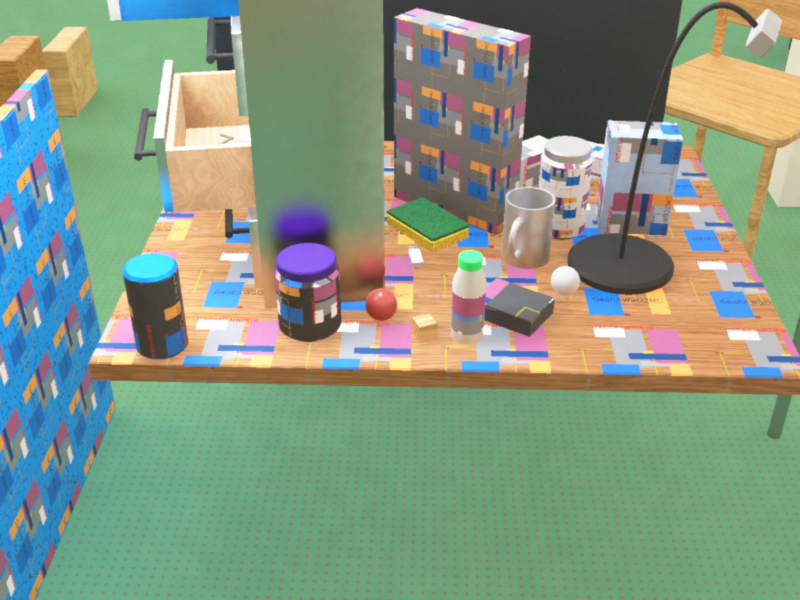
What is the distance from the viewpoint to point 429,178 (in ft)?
5.092

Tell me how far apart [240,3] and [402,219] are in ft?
1.573

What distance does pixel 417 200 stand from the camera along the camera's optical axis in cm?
155.9

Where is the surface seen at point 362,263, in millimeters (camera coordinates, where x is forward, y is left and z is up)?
(1331, 50, 49)

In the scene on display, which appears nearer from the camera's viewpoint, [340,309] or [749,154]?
[340,309]

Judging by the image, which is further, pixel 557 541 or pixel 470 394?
pixel 470 394

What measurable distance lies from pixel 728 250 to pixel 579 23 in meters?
0.680

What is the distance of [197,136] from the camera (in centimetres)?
146.9

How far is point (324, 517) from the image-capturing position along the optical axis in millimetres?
1919

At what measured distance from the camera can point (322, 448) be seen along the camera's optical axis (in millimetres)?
2083

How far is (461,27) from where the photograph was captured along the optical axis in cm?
141.7

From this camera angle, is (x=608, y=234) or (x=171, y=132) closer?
(x=171, y=132)

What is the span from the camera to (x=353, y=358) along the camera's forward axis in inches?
49.39

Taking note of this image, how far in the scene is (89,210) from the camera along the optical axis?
295.6cm

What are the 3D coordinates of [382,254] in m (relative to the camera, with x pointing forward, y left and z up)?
(1.328, 0.023, 0.061)

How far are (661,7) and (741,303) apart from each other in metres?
0.810

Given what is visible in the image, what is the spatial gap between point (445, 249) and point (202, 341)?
1.315ft
